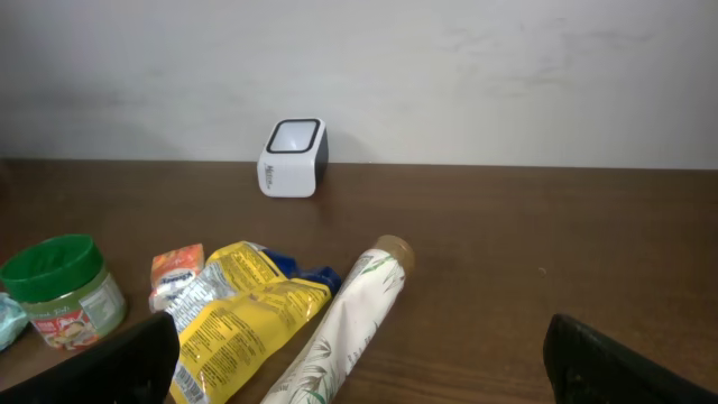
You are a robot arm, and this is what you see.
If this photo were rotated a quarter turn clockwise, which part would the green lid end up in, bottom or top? top
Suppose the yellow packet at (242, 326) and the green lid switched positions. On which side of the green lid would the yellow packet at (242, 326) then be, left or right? left
